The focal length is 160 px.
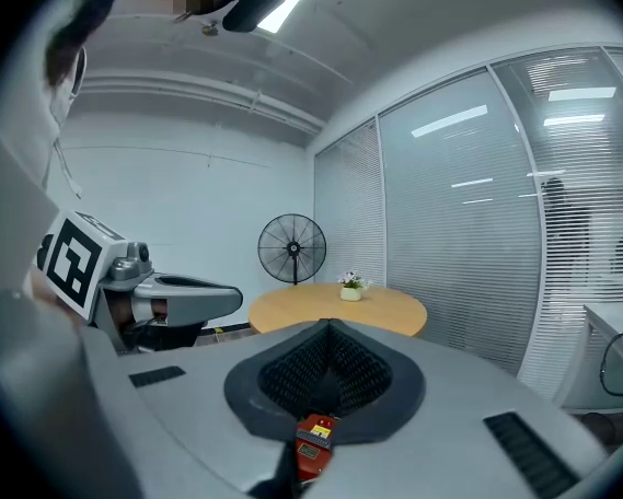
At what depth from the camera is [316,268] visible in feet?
6.509

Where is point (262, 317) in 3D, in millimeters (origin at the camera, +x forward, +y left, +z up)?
(732, 230, -316)

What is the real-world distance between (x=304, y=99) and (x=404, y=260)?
9.098 ft

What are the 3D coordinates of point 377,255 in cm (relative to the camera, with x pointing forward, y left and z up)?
(135.6, -56.7, -5.7)

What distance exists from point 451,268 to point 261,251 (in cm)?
178.0

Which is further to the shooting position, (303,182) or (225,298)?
(303,182)

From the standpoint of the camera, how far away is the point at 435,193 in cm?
91.9

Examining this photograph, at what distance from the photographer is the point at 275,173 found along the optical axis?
2.096 metres

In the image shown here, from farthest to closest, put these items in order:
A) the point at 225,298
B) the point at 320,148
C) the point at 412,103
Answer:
the point at 320,148 → the point at 412,103 → the point at 225,298

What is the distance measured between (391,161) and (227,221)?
1.842m

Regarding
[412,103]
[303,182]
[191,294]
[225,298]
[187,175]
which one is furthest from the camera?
[303,182]

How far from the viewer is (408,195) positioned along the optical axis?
109.0cm

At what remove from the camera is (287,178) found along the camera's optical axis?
217.6 cm

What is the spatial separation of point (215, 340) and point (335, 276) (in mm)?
1543

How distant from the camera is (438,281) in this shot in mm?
930

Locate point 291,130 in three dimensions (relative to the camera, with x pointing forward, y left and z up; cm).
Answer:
(218.8, 34.1, 181.6)

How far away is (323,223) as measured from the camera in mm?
2001

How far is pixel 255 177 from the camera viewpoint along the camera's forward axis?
1976mm

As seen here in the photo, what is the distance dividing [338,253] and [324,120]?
1.862m

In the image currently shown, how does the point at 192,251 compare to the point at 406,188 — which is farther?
the point at 192,251

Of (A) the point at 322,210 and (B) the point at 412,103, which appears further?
(A) the point at 322,210

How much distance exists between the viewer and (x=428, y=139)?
2.941ft

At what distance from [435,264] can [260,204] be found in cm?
196.6
